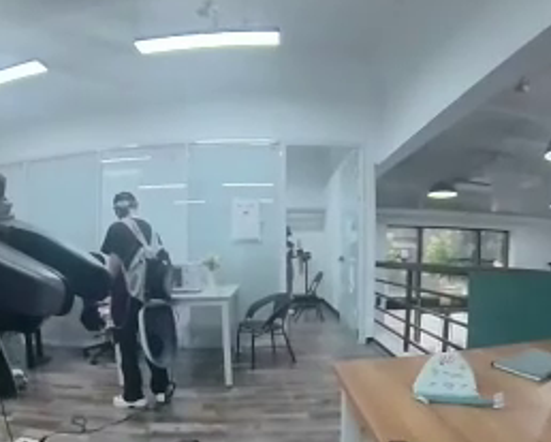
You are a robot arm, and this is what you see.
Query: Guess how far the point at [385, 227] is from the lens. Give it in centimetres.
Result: That's 469.3 cm.
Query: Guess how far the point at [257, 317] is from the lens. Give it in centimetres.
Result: That's 325.1 cm.
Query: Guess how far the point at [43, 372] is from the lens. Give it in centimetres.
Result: That's 254.8 cm.
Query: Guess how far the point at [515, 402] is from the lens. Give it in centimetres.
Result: That's 49.1 cm.
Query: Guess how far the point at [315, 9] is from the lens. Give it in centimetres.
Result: That's 288.8 cm.
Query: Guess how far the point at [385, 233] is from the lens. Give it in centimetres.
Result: That's 468.2 cm.
